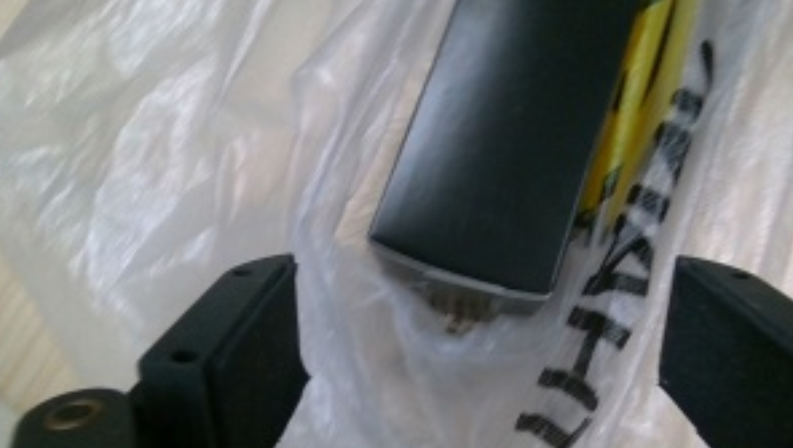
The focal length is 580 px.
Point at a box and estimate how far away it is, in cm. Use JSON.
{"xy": [518, 122], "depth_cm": 15.5}
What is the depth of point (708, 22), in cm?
16.4
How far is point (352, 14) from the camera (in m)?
0.220
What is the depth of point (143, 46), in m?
0.224
